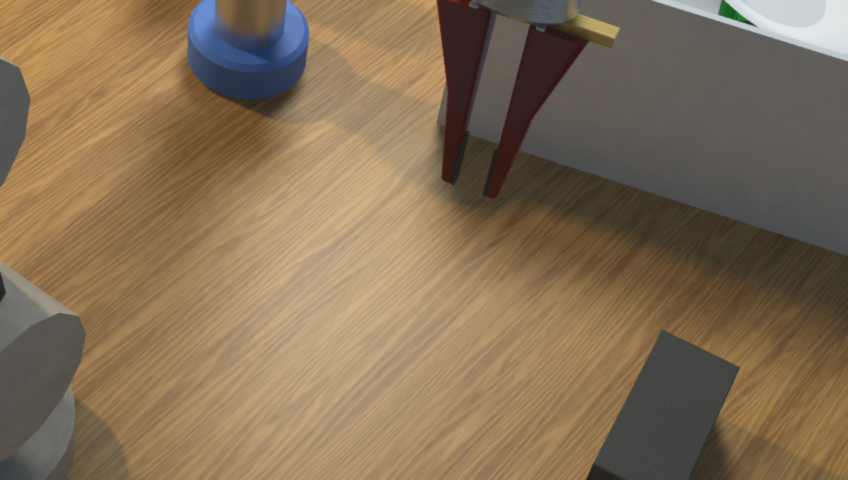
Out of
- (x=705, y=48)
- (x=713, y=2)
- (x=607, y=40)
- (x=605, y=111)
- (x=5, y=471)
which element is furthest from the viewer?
(x=713, y=2)

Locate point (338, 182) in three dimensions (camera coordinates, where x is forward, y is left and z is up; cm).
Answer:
(107.4, 6.0, 4.0)

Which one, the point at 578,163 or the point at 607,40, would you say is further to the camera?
the point at 578,163

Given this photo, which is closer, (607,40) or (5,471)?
(607,40)

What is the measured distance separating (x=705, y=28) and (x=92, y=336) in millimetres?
437

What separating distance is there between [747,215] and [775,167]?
5.4 cm

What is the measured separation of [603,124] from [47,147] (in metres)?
0.386

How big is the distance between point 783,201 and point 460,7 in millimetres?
419

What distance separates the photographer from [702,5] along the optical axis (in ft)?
4.080

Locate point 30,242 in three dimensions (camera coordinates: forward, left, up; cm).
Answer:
(100.4, 25.7, -0.2)

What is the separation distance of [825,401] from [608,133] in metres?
0.236

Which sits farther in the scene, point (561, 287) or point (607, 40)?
point (561, 287)

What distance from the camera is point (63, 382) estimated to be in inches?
33.28

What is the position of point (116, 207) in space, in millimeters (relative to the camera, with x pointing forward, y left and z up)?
(1033, 207, 22)

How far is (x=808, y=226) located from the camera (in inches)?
42.91

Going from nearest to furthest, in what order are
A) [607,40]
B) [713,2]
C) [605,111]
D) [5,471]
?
[607,40]
[5,471]
[605,111]
[713,2]

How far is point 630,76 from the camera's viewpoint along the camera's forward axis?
103.5cm

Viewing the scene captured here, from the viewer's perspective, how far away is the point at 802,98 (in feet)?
3.302

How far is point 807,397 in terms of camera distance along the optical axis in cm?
101.6

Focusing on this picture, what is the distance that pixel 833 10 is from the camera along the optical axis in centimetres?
115.0

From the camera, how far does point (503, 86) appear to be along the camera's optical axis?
1.076 meters

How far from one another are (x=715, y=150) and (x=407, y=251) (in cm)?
22.5

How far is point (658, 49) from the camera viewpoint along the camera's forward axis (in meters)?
1.011
